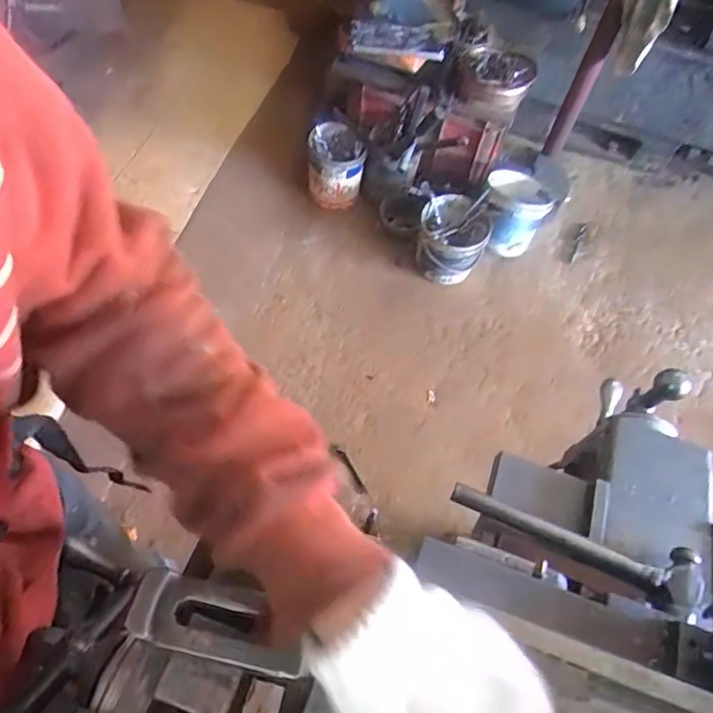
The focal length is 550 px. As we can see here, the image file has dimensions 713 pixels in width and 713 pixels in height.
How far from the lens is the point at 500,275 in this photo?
1.59 metres

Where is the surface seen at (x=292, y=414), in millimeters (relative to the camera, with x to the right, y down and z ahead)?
(-33, 30, 288)

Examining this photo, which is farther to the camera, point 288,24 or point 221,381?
point 288,24

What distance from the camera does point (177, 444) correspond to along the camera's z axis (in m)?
0.27

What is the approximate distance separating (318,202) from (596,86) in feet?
2.75

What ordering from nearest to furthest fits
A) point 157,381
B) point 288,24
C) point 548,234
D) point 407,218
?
point 157,381, point 407,218, point 548,234, point 288,24

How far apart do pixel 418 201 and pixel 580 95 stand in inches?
18.52

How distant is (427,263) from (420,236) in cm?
8.1

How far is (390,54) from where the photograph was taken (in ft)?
4.57

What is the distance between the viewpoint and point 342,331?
1.53 metres

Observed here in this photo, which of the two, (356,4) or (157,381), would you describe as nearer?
(157,381)

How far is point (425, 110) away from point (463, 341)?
62.6 centimetres

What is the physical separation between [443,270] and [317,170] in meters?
0.44

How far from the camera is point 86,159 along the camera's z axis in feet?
0.82

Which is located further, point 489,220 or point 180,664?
point 489,220

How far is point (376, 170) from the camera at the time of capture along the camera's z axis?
155.3cm

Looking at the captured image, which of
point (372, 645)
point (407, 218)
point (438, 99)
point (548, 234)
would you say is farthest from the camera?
point (548, 234)

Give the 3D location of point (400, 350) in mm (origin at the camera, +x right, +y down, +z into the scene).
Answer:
(117, -17, 1475)

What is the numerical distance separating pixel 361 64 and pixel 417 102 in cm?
18.7

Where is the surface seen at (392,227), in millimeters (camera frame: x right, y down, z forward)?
(105, -377, 1612)

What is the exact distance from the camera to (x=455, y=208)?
154.4 cm

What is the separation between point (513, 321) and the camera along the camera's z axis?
1.54 meters

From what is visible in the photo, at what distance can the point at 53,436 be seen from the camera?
0.49 meters
